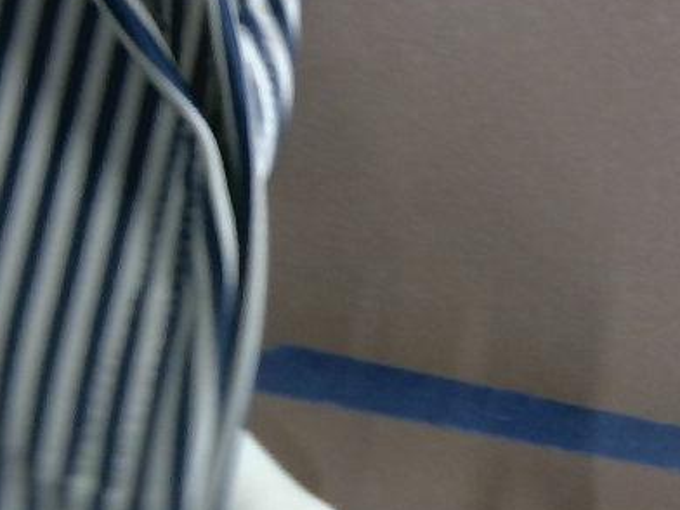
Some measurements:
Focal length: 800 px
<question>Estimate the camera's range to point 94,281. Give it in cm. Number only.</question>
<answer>14.5</answer>
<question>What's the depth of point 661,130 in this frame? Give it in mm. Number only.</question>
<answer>174</answer>
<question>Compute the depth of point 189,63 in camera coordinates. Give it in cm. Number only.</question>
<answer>14.5</answer>
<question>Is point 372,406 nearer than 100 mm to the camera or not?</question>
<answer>no</answer>
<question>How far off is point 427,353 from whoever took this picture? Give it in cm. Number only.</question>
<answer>16.5</answer>
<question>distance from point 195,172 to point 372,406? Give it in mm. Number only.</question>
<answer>58</answer>
